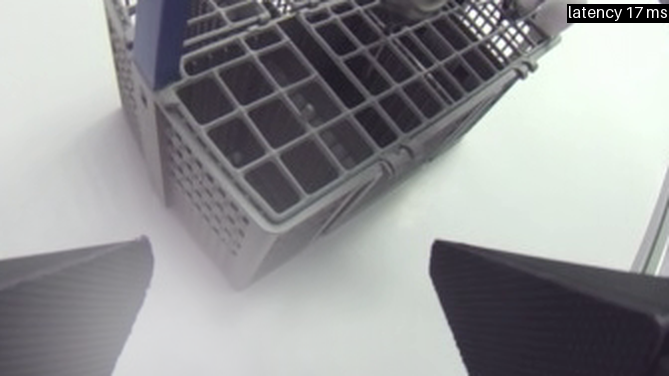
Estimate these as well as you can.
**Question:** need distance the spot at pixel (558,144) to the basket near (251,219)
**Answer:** 0.328 meters

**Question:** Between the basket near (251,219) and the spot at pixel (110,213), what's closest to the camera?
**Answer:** the basket near (251,219)

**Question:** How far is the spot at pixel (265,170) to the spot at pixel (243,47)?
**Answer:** 0.052 meters

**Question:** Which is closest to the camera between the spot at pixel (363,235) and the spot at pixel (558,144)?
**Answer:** the spot at pixel (363,235)

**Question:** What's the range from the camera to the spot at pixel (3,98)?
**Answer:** 0.240 meters

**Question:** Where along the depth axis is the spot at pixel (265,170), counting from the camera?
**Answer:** 0.151 meters

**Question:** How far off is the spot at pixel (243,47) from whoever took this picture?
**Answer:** 0.166 meters

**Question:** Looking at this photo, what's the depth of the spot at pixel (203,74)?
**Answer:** 0.156 meters

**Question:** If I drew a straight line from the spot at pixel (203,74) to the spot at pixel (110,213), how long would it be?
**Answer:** 0.129 meters

